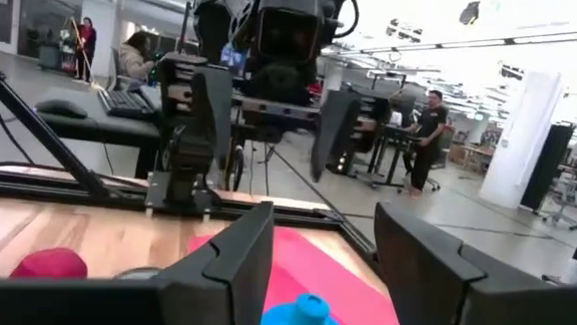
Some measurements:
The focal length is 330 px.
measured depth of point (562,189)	5.48 metres
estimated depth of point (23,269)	0.34 metres
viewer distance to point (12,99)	0.52 metres
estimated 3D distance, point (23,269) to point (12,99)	0.32 metres
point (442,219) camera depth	4.14 metres
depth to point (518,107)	5.17 metres
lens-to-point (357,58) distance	5.50 metres
